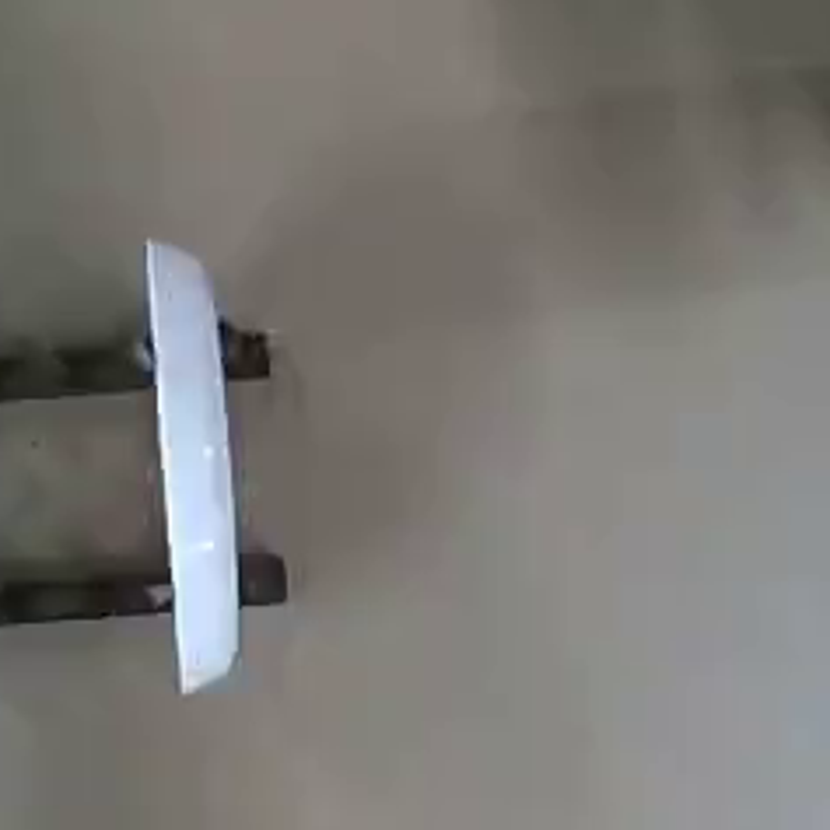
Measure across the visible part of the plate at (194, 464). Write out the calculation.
Real size ≈ 16.3 cm
Opposite edges: (179, 251), (214, 680)
Apparent size = sqrt((214 - 179)^2 + (680 - 251)^2) = 430 px
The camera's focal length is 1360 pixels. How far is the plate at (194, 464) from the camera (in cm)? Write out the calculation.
Distance from the camera = focal length * real size / apparent size = 1360 * 16.3 / 430 = 51.6 cm
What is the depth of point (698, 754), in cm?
65.5
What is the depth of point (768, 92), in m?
0.641
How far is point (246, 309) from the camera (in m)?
0.649
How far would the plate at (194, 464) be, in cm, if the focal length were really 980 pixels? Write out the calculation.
Distance from the camera = focal length * real size / apparent size = 980 * 16.3 / 430 = 37.1 cm
